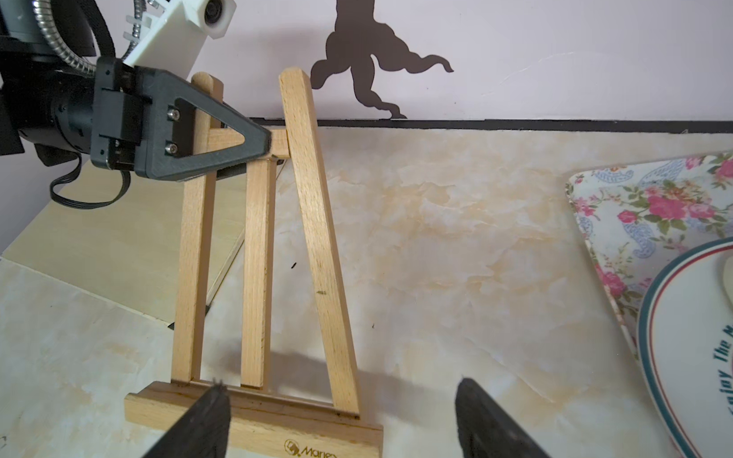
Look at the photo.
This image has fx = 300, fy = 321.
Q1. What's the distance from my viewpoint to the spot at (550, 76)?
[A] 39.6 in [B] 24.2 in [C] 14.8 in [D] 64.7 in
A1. C

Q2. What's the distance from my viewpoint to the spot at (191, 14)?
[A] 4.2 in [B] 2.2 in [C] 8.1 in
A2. C

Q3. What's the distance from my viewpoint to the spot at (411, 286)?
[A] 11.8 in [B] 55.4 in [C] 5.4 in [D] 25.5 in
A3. A

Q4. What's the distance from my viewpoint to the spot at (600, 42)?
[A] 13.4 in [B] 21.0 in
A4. A

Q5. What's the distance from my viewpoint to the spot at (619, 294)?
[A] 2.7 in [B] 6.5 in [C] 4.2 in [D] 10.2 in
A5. D

